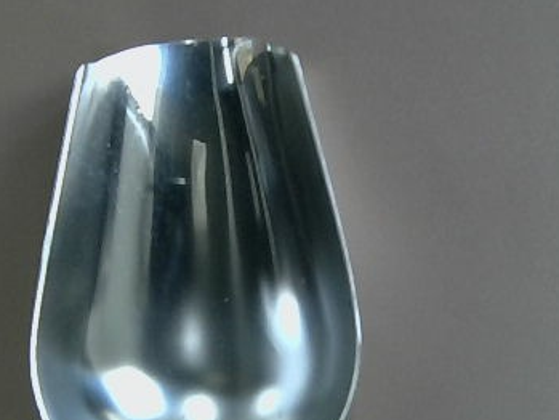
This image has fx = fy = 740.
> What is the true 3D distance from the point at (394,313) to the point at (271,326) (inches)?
About 1.7 in apart.
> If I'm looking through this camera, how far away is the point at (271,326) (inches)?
Roughly 9.3 in from the viewpoint.
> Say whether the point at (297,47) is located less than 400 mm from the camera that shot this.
yes
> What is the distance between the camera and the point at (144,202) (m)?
Estimated at 0.242 m.
